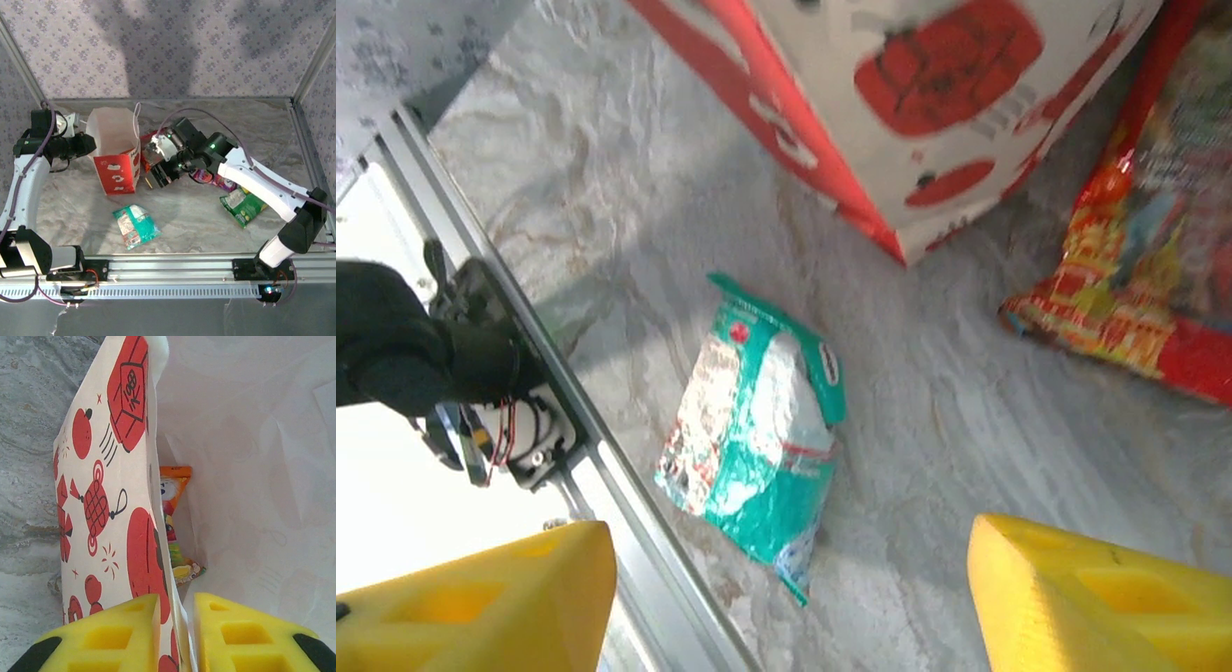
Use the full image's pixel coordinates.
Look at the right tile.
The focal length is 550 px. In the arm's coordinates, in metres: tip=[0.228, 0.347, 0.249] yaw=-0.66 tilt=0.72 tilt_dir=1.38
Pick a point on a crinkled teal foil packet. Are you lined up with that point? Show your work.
Crinkled teal foil packet: at (756, 434)
Where the gripper would land if it went straight down: (946, 469)
Error right in the image ≈ -0.094 m
Error up in the image ≈ 0.021 m
Image right, in the arm's axes = (cos(yaw), sin(yaw)) = (cos(-0.66), sin(-0.66)) = (0.790, -0.613)
Image up, in the arm's axes = (-sin(yaw), cos(yaw)) = (0.613, 0.790)
Move = error right * image right + error up * image up = -0.094 * (0.790, -0.613) + 0.021 * (0.613, 0.790) = (-0.061, 0.074) m
Target = tip + move = (0.228, 0.347) + (-0.061, 0.074) = (0.167, 0.421) m
Distance to move = sqrt((-0.061)^2 + 0.074^2) = 0.096 m
Lined up (within 0.02 m)? 0.096 >= 0.02, so no
